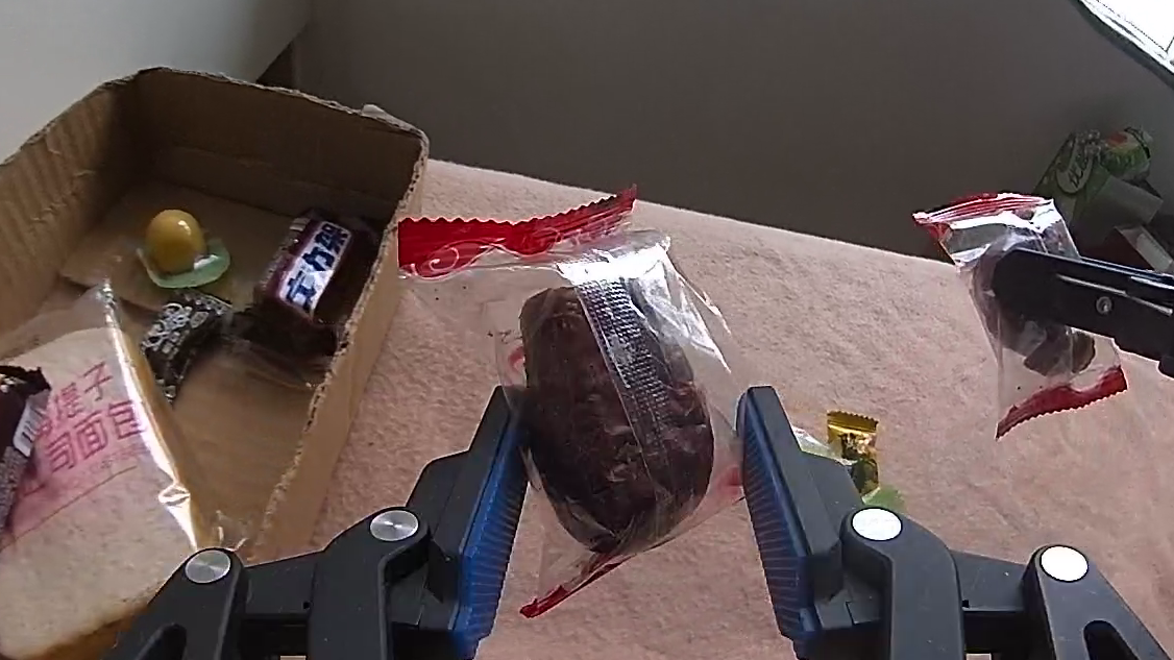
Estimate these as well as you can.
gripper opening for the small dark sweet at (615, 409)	1.2 in
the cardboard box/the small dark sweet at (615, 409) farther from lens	the cardboard box
